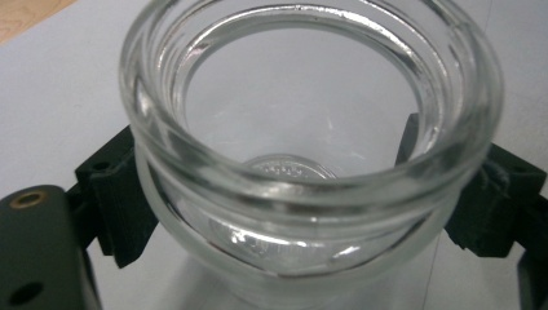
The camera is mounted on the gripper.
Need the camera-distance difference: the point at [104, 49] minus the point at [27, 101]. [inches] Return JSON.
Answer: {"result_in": 1.1}
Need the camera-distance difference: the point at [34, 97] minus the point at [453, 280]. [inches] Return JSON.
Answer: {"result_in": 2.0}
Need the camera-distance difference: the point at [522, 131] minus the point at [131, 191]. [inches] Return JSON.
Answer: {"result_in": 3.5}
